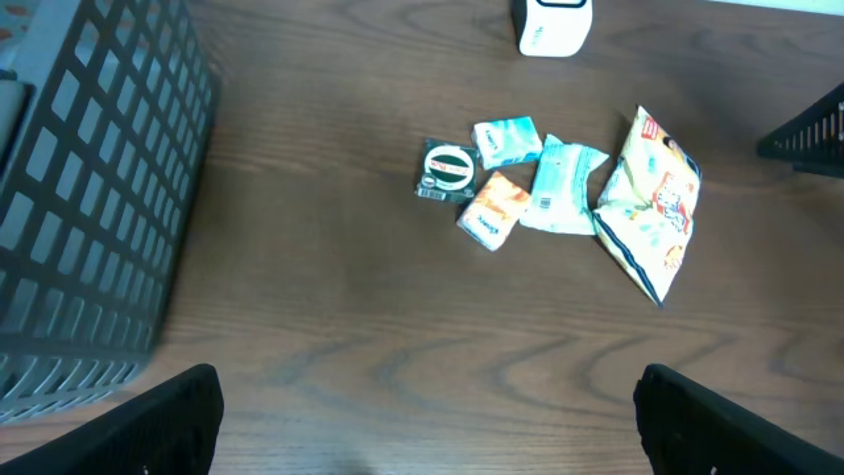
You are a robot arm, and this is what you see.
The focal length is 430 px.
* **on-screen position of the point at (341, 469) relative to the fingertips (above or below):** below
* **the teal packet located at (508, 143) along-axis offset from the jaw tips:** 42.2 cm
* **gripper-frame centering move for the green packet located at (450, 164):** right by 2.7 cm, down by 6.5 cm
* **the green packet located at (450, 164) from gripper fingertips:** 40.5 cm
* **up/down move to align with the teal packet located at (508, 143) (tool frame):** down by 4.7 cm
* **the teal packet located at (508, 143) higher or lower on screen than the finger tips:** higher
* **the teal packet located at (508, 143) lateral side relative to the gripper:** right
